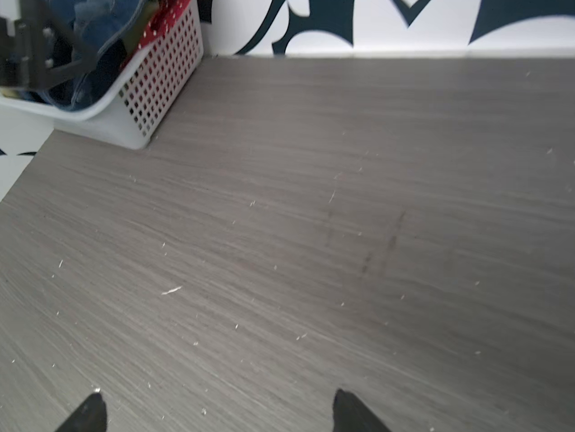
(1) Can you tell if point (402, 422) is closer to the camera than the red polka-dot skirt located at (178, 0)?
Solution: Yes.
(2) which of point (567, 395) and point (334, 81) does the camera see from farther away
Reply in plain English.
Solution: Point (334, 81) is deeper.
(3) What is the depth value of the basket located at (164, 76)? A rough figure will do. Reply in plain English.
Solution: Somewhere near 40cm.
